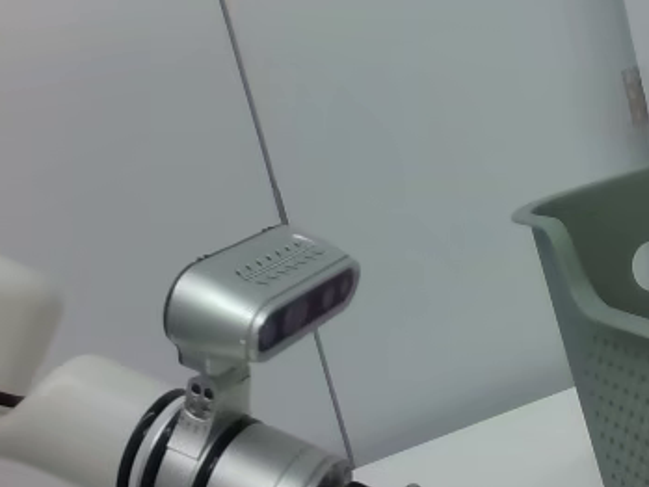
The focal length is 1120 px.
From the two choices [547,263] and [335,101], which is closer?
[547,263]

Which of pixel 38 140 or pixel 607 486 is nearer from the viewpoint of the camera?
pixel 607 486

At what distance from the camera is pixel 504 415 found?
863mm

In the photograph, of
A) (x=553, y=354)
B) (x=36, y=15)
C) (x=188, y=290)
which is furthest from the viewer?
(x=553, y=354)

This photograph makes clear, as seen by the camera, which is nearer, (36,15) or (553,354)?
(36,15)

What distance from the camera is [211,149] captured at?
81.9cm

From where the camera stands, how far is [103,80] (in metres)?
0.796

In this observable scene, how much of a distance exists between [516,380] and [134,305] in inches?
12.03

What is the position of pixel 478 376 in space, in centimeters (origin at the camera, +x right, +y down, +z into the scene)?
(12.2, 10.6, 88.8)

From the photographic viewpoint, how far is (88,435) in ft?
1.623

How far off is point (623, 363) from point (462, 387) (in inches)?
16.83

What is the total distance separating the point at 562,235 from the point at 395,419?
1.374 feet

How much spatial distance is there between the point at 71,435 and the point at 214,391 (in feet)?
0.226

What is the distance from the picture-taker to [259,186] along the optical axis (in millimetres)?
832

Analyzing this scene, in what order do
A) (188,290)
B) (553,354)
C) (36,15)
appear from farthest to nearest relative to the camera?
(553,354) > (36,15) > (188,290)

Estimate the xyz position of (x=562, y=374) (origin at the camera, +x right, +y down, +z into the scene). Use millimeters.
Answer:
(192, 106, 903)

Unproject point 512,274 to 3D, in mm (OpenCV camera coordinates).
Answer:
(149, 24, 884)

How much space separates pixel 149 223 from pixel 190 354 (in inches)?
13.93

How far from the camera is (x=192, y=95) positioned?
811 millimetres

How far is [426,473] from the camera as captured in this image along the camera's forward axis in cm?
79.6

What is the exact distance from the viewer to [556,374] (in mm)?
902

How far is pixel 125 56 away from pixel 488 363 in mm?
363

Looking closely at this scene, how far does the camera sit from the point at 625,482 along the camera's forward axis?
509mm
